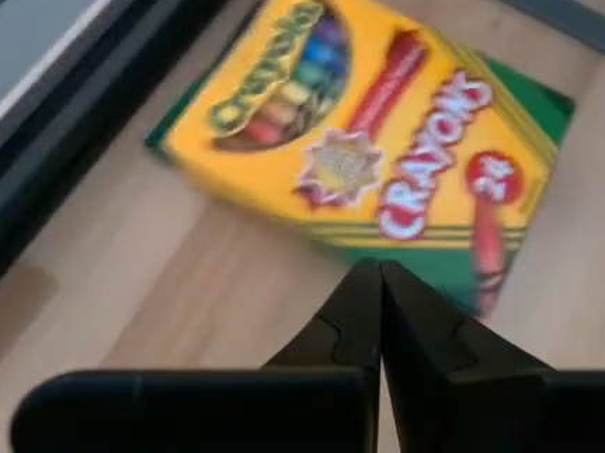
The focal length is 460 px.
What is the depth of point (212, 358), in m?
0.13
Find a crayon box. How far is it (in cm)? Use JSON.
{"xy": [357, 128], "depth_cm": 12.6}
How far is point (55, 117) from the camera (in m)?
0.13
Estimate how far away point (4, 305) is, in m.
0.13
